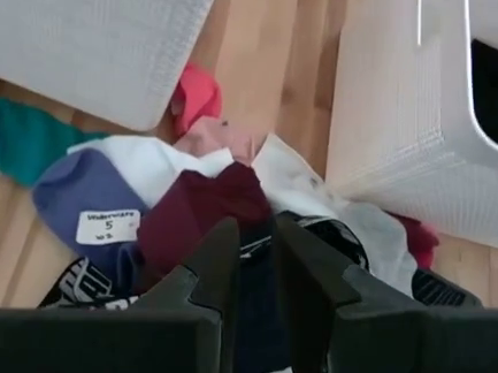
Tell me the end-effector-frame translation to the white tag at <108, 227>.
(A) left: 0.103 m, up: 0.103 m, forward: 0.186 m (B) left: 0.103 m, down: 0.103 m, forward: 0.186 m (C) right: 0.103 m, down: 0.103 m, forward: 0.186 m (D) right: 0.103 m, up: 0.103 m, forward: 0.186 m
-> (B) left: 0.103 m, down: 0.103 m, forward: 0.186 m
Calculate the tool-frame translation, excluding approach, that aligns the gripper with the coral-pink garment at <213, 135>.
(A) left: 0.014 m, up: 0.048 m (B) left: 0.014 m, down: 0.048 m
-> (B) left: 0.014 m, down: 0.048 m
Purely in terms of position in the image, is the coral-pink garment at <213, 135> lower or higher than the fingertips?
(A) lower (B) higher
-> (B) higher
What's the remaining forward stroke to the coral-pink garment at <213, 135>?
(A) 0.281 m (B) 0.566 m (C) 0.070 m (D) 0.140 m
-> (A) 0.281 m
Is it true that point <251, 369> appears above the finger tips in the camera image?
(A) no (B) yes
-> (A) no
